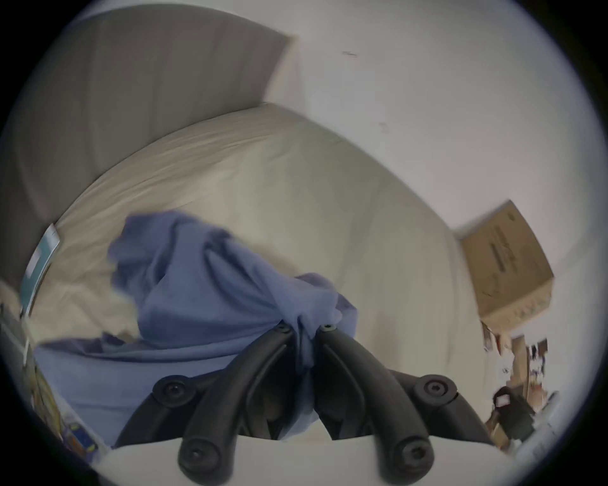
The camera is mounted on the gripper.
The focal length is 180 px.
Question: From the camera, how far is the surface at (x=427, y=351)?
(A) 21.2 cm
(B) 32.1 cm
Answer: (B) 32.1 cm

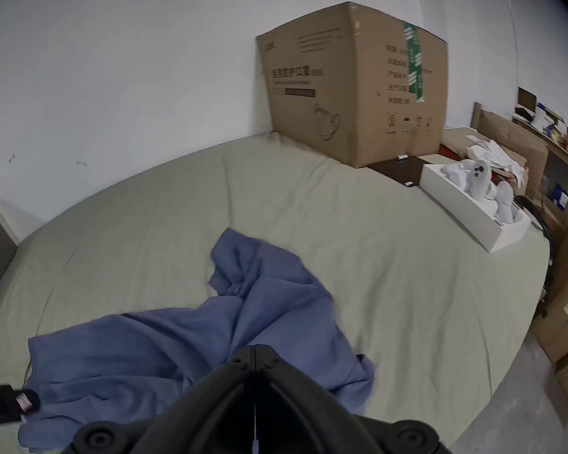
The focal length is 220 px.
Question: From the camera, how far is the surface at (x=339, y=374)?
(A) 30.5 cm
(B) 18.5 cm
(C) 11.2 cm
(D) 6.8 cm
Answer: (B) 18.5 cm

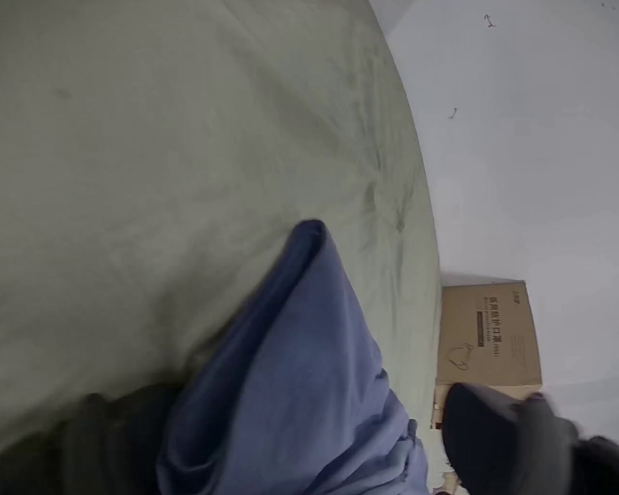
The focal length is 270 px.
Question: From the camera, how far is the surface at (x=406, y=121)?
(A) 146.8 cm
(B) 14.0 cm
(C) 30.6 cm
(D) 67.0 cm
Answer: (D) 67.0 cm

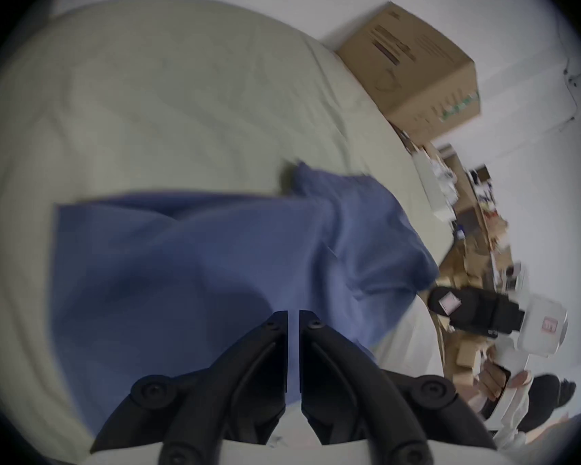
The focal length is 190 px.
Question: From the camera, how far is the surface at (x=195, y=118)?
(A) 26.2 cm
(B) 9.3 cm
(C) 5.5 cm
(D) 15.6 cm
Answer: (D) 15.6 cm

